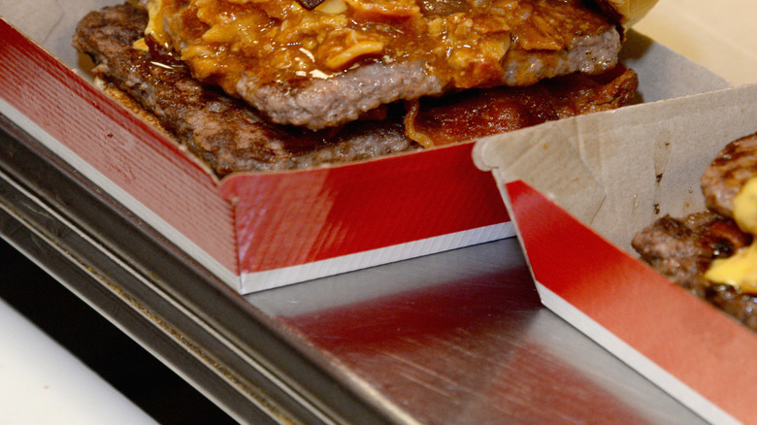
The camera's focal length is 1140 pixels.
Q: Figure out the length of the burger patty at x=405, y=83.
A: 9.3 centimeters.
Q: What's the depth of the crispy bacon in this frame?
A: 31.3 centimeters.
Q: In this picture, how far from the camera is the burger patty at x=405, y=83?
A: 28.6 centimeters.
